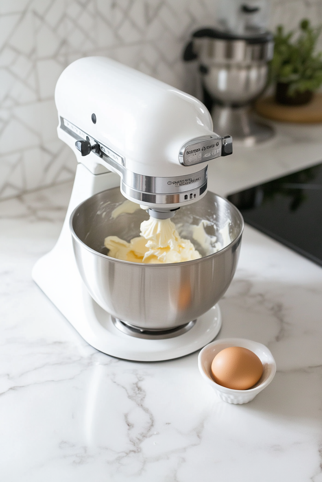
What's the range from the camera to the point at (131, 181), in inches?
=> Estimated at 35.5 inches.
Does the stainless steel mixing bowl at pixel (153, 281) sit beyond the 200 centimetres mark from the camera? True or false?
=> false
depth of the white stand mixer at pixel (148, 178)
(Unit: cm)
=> Around 88.2 centimetres.
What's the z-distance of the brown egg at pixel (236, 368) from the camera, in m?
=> 0.922 metres, roughly.
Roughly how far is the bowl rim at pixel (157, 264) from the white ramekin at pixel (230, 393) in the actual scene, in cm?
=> Straight line: 17.7 centimetres.
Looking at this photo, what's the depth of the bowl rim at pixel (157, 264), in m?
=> About 0.918 metres.
